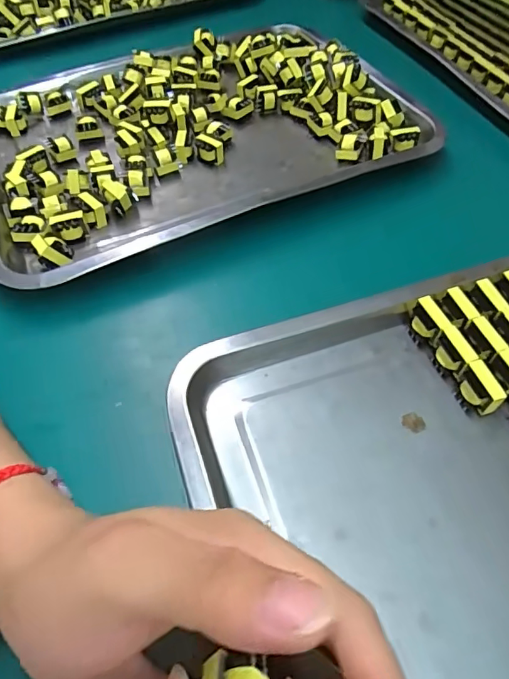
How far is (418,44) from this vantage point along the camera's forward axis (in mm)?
526

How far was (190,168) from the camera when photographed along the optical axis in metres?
0.422

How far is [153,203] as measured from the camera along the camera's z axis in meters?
0.394

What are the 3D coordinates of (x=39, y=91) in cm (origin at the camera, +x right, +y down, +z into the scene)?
(-21.7, -25.1, 47.2)

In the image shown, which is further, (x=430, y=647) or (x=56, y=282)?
(x=56, y=282)

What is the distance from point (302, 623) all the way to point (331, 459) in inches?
6.01

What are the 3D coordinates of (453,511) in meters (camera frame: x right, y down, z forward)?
(0.100, 0.085, 0.264)

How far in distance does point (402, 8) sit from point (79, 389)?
21.98 inches

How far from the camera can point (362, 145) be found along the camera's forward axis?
41.1 cm

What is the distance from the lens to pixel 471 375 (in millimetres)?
285

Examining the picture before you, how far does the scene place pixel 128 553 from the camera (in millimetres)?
143

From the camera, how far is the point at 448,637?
235 millimetres

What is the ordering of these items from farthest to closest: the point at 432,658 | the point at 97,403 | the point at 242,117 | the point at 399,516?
the point at 242,117 → the point at 97,403 → the point at 399,516 → the point at 432,658

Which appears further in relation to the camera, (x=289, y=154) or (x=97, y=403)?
(x=289, y=154)

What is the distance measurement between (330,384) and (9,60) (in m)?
0.533

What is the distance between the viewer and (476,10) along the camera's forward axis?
54.5 centimetres

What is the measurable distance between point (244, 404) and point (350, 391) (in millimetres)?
63

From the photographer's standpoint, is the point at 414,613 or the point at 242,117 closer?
the point at 414,613

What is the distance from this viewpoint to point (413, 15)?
53.8cm

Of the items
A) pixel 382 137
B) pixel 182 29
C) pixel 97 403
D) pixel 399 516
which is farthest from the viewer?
pixel 182 29

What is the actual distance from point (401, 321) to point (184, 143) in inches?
9.48

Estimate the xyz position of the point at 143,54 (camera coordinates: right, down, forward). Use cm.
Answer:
(-11.3, -28.8, 47.2)

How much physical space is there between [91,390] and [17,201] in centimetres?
17.0
